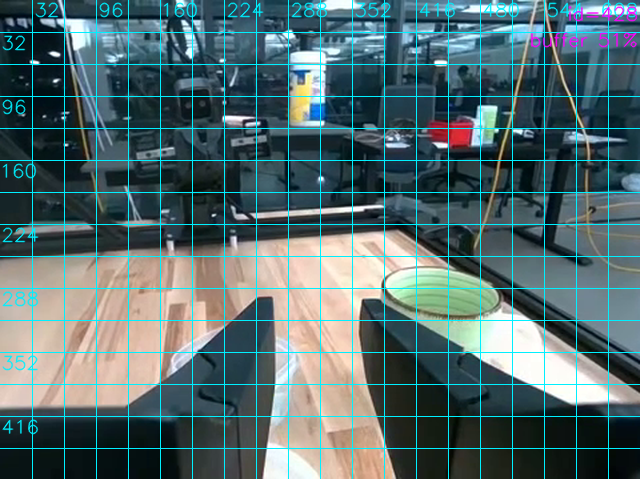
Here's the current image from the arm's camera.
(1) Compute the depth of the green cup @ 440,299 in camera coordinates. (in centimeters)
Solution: Approximately 36.9 cm.
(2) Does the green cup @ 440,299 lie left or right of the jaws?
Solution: Right, judging by the image.
